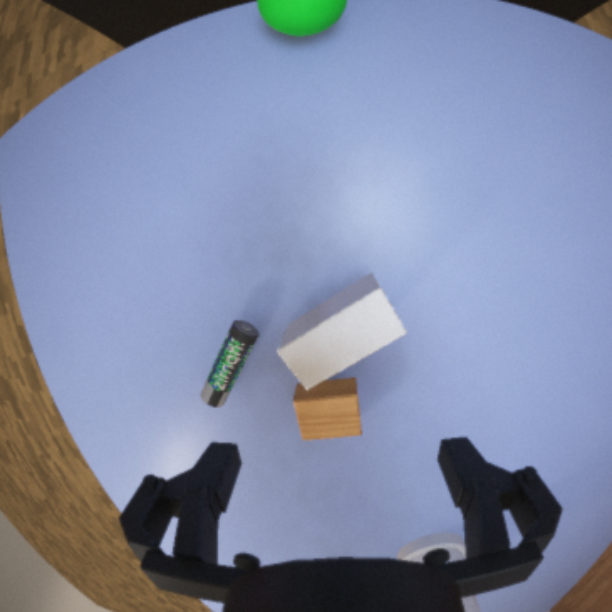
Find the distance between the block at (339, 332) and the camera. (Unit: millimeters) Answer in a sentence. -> Looking through the camera, the block at (339, 332) is about 176mm away.
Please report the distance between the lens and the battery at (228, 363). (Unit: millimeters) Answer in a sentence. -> The camera sees the battery at (228, 363) at a depth of 220mm.
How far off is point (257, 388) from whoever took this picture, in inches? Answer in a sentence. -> From the lens, point (257, 388) is about 9.7in away.
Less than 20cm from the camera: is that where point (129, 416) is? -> No
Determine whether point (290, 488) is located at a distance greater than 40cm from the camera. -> No
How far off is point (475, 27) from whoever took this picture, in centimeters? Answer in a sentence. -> From where the picture was taken, point (475, 27) is about 15.1cm away.
